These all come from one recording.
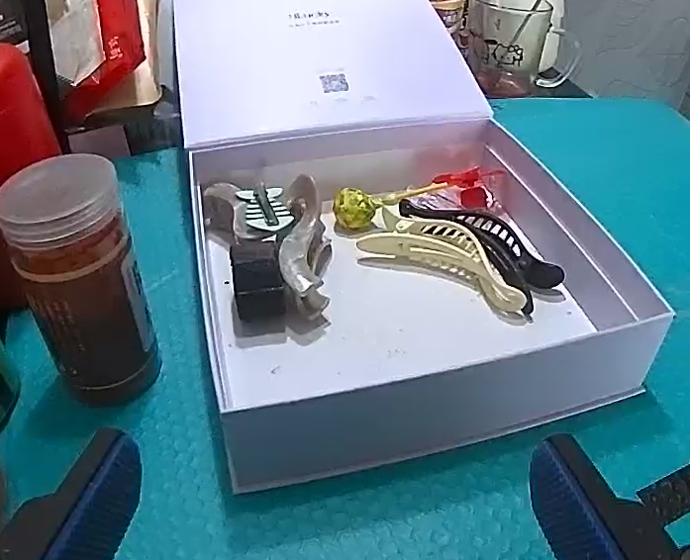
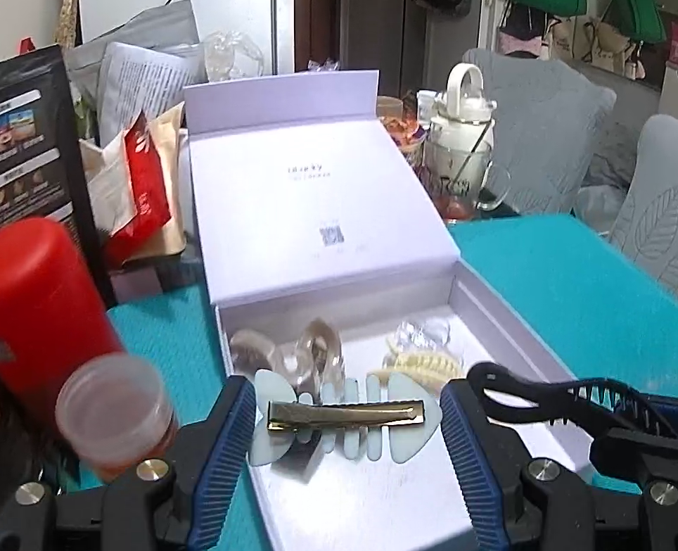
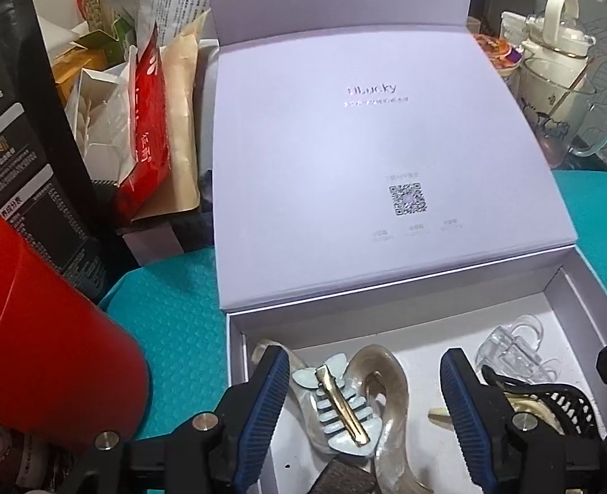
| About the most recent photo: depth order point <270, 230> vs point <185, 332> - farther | point <185, 332> |
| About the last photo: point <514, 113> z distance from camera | 8.2 inches |
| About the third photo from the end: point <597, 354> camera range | 10.6 inches |
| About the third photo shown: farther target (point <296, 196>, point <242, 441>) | point <296, 196> |
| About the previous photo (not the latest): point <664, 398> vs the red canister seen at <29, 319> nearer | point <664, 398> |
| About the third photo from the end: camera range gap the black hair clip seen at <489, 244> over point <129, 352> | 3.2 inches |
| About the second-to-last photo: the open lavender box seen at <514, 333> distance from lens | 12.8 inches |
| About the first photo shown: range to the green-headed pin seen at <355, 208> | 15.7 inches |
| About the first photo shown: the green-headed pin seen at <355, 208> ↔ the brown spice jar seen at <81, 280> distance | 7.9 inches |
